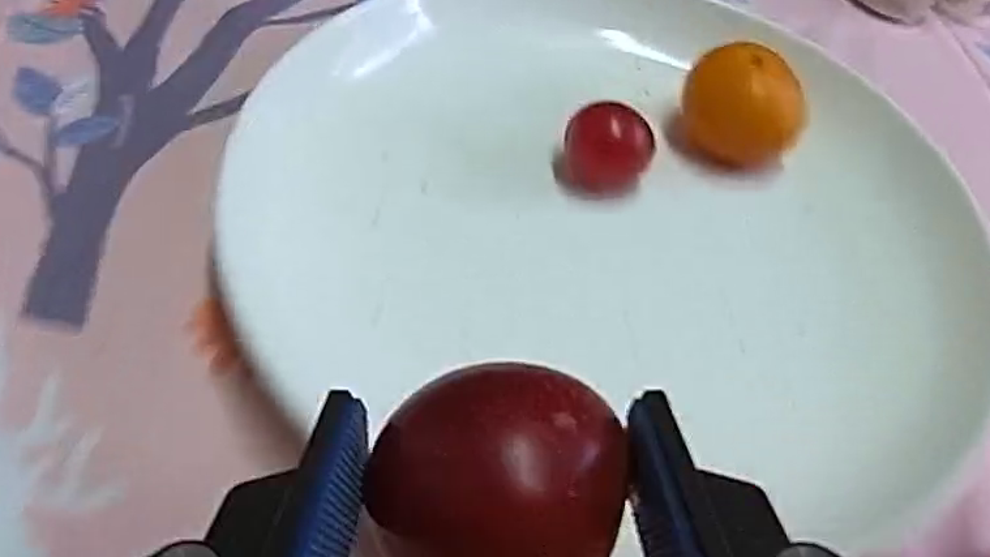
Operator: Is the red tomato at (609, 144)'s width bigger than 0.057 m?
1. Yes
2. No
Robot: 2.
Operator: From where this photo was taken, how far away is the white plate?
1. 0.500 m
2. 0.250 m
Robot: 2.
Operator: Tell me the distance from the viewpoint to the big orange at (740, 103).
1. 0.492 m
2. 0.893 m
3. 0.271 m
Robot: 3.
